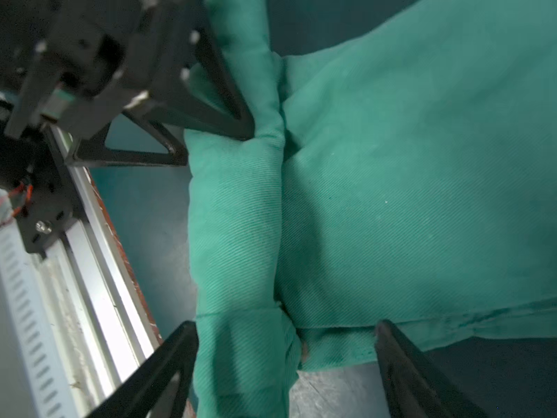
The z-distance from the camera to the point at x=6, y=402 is 0.225 m.
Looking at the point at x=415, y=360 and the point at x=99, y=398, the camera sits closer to the point at x=415, y=360.
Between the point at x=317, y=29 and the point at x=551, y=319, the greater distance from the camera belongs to the point at x=317, y=29.
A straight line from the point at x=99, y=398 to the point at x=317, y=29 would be 0.366 m long.
